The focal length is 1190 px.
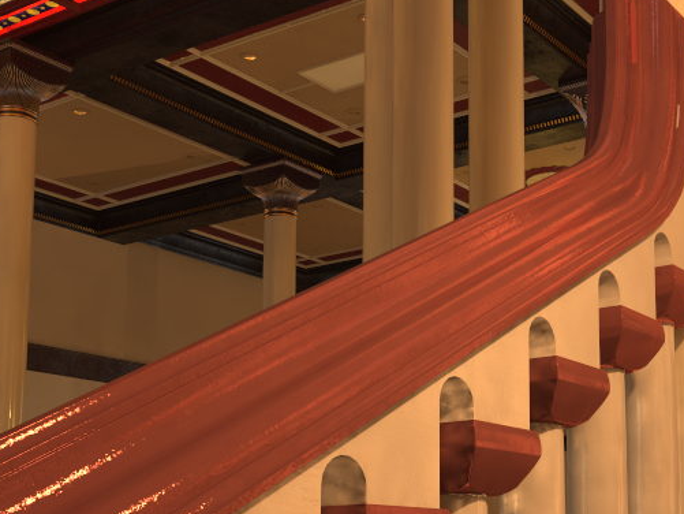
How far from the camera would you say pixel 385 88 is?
8.07 meters

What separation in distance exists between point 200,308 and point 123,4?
7.56 m

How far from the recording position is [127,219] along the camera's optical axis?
1586cm

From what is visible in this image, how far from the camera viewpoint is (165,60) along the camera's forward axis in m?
11.6

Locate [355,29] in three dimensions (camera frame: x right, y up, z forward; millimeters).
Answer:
(121, 1973, 10884)

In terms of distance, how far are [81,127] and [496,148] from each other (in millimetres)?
6961

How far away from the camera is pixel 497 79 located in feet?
24.7

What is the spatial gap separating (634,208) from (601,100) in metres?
0.21

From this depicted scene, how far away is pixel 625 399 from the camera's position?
1225 millimetres

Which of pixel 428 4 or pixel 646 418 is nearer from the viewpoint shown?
pixel 646 418

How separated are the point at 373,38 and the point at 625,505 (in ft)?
24.0

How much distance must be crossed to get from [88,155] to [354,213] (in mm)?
3656

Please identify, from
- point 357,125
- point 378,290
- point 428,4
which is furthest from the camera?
point 357,125

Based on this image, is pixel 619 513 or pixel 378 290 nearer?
pixel 378 290

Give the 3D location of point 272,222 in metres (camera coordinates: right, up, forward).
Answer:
(-0.74, 0.35, 13.21)

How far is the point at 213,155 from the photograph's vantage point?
1401cm

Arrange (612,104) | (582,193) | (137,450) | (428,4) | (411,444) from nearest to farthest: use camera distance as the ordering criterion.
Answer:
1. (137,450)
2. (411,444)
3. (582,193)
4. (612,104)
5. (428,4)

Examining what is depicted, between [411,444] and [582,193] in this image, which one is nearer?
[411,444]

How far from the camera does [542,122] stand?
1223 cm

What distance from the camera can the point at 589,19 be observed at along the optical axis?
1052cm

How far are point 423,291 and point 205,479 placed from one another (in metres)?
0.30

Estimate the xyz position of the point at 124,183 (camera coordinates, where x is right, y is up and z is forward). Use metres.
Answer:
(-2.61, 0.84, 15.03)

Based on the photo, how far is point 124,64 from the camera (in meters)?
11.0
